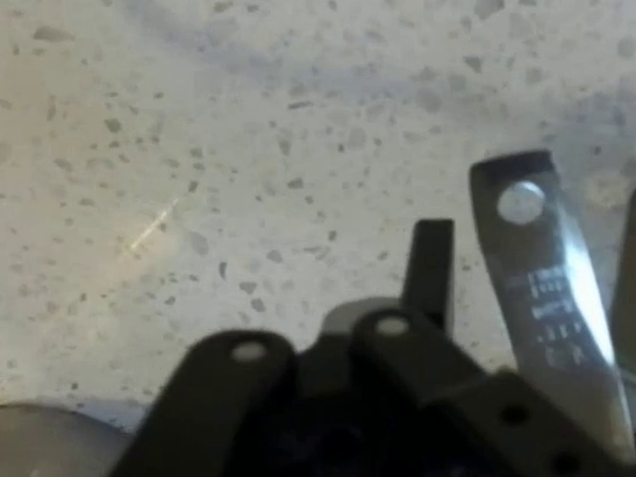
I need to know: is point column 326, row 298 over 290 millimeters from the camera? Reply YES or NO.

NO

I need to know: is point column 493, row 434 over 130 millimeters from the camera? Reply YES or NO.

NO

I need to know: is point column 194, row 33 over 130 millimeters from the camera? Reply YES or NO.

YES

I need to know: is point column 188, row 159 over 300 millimeters from the camera? Reply YES or NO.

NO

I need to know: is point column 130, row 169 over 400 millimeters from the camera? Reply YES or NO.

NO

